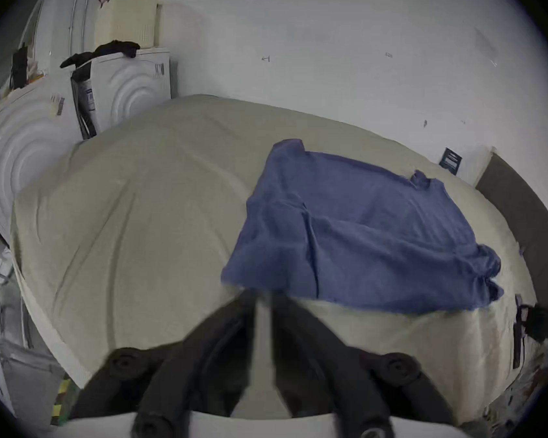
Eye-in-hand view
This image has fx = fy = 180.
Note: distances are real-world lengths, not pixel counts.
Straight-line distance, the point at <307, 190> to the point at <225, 254>: 174 mm.
The distance between the lens and the point at <123, 286> is 156 mm.
The estimated depth of the point at <182, 272> from the camera is 186 mm.
The distance between the camera and the point at <307, 190> comes out to 306 mm.
From the viewpoint of this photo, the point at <209, 236> is 226 mm away.
Measured point to point, the point at <256, 246> and the point at <182, 272> are 91 mm apart.
From where the picture was taken, the point at <260, 146> is about 423 mm away.
